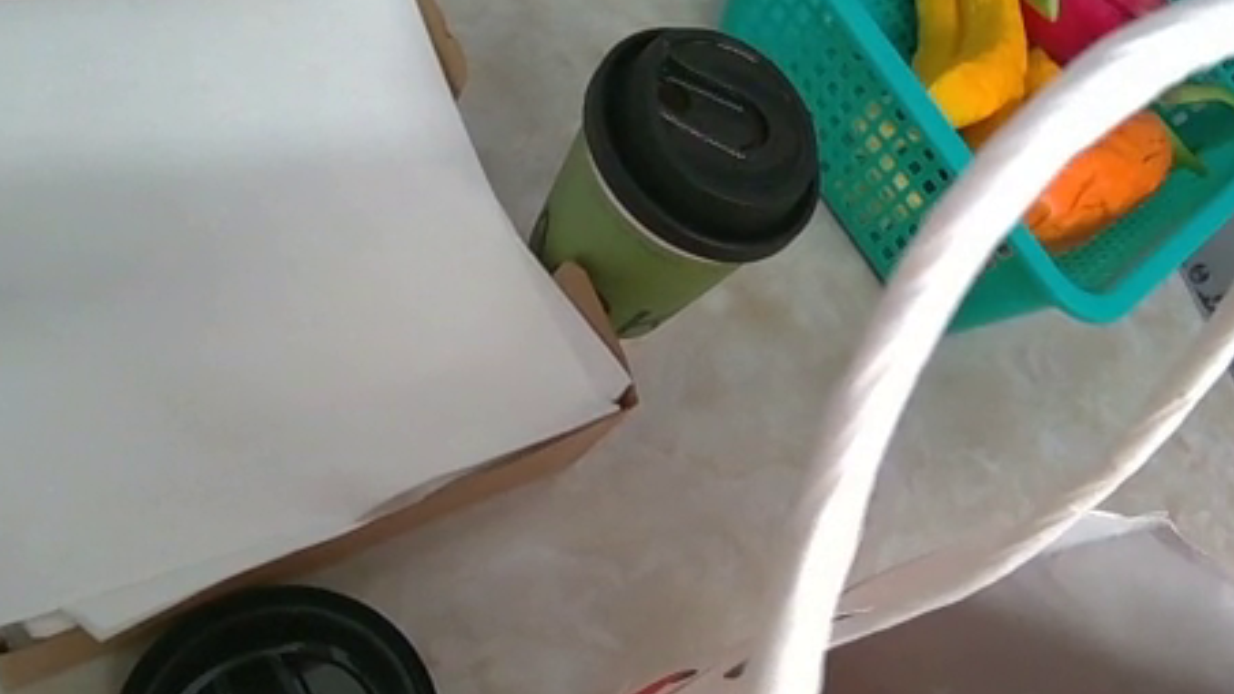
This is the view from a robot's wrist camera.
Query: To centre the teal basket at <834, 77> in a zoomed-in view, which direction should the image itself be dragged, left or right?
Options: right | left
Result: left
Query: Suppose someone pokes the teal basket at <834, 77> so it slides left in the picture; does it go away from the centre or toward the centre of the frame?
Options: toward the centre | away from the centre
Result: toward the centre
